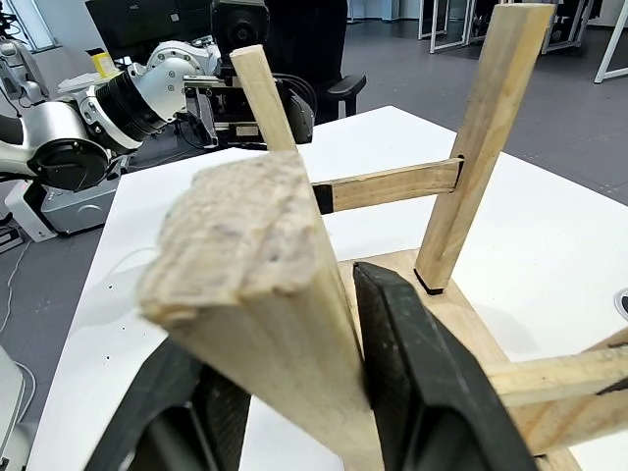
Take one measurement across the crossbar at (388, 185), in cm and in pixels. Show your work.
Real span ≈ 2.1 cm
Edge pixels: (386, 170), (392, 201)
Span in pixels = √((392 - 386)² + (201 - 170)²) = 32 px
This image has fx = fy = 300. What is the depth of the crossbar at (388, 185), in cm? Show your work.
Depth = focal length · real span / span in pixels = 300 · 2.1 / 32 = 19.7 cm
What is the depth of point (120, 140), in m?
0.33
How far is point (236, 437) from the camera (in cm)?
6.9
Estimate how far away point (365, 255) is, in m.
0.37
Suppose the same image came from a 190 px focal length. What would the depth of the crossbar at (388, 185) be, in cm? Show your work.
Depth = focal length · real span / span in pixels = 190 · 2.1 / 32 = 12.5 cm
